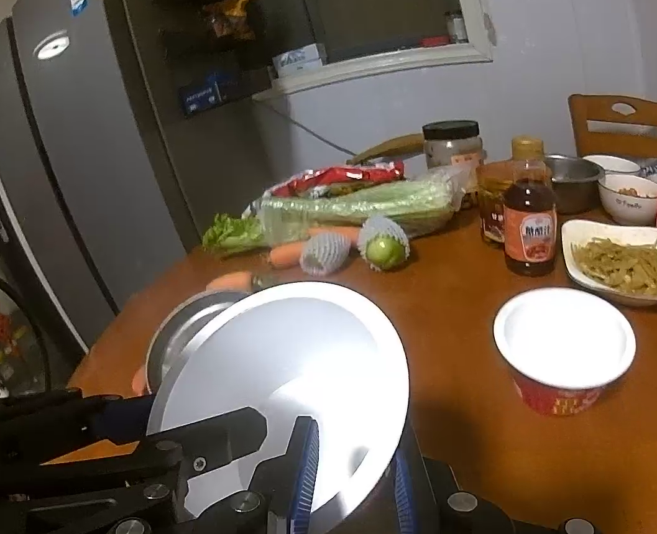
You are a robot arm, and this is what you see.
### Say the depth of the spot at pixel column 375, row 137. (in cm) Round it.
roughly 144 cm

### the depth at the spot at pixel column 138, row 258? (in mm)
roughly 1126 mm

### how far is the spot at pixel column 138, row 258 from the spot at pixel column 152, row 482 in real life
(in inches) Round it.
roughly 47 in

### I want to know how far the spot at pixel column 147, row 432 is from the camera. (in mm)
roughly 133 mm

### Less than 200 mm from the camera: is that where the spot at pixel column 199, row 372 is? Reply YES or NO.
YES

